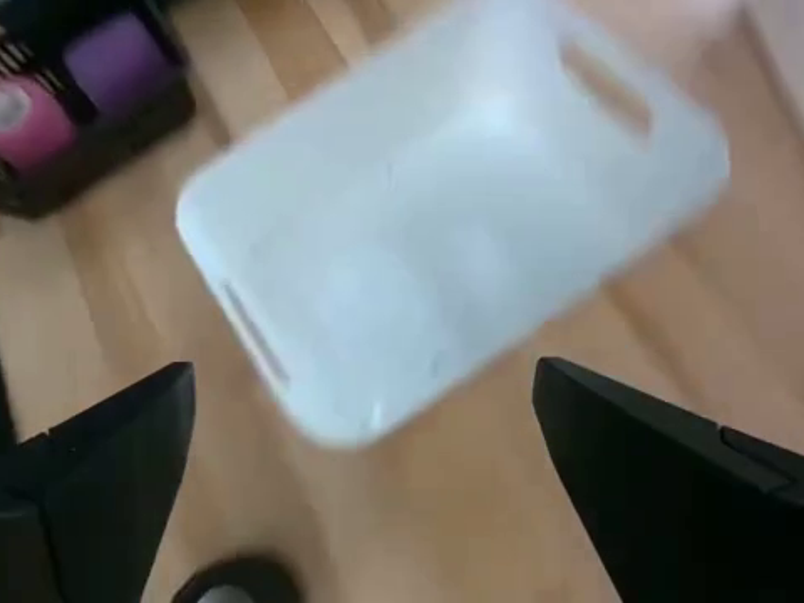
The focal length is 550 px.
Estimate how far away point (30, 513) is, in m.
0.056
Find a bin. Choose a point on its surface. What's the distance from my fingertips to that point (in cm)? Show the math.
Where the fingertips would meet: pixel (380, 391), depth ≈ 10.9 cm
Bin: pixel (448, 218), depth ≈ 29.8 cm
Ahead = object depth - fingertip depth = 29.8 - 10.9 = 18.9 cm
Right of the fingertips ≈ 5.6 cm
Down from the fingertips ≈ -6.3 cm
Straight-line distance = √(ahead² + right² + down²) = √(18.9² + 5.6² + (-6.3)²) = 20.7 cm
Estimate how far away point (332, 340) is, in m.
0.291
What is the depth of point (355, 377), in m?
0.281
